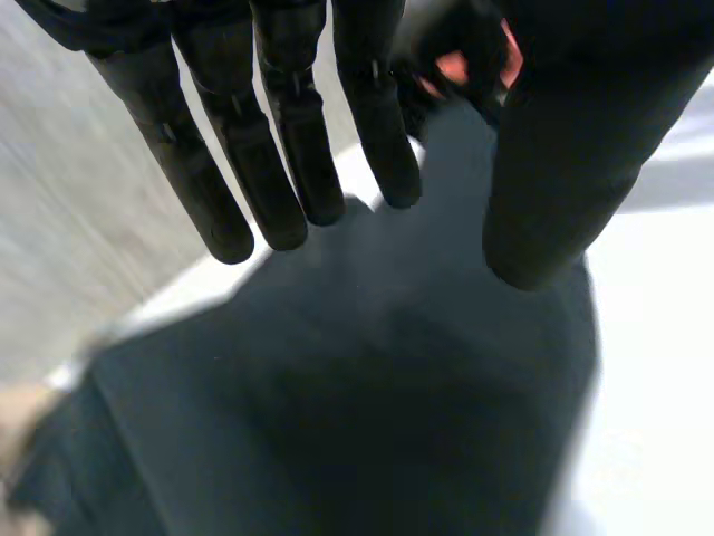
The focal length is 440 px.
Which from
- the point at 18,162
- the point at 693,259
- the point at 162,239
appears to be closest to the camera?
the point at 693,259

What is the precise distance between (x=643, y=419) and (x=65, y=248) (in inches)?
28.35

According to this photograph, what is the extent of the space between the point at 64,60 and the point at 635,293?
2.526 feet

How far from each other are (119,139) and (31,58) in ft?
0.466

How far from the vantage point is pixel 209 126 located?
75.9 cm

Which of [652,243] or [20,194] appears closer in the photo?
[652,243]

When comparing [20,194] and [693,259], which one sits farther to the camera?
[20,194]

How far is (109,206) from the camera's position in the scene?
674 mm

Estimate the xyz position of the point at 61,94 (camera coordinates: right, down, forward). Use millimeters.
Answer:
(-428, -257, 628)

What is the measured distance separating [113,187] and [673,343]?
0.726 meters

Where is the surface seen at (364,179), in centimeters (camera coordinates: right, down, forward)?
(1.0, -14.4, 68.3)

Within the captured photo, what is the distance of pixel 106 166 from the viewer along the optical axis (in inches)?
26.33

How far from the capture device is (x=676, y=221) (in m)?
0.353

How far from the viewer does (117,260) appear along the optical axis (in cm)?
68.4

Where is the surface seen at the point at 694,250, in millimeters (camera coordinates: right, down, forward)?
(251, -16, 323)

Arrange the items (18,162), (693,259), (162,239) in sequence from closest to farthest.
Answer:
(693,259), (18,162), (162,239)

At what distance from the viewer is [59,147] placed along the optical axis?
63.0 centimetres

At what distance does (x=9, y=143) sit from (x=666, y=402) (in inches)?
30.65

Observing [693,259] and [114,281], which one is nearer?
[693,259]

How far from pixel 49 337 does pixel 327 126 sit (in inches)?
24.84

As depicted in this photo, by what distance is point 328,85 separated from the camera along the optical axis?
0.922 meters

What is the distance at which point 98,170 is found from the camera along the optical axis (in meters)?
0.662

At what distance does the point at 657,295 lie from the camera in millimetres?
305
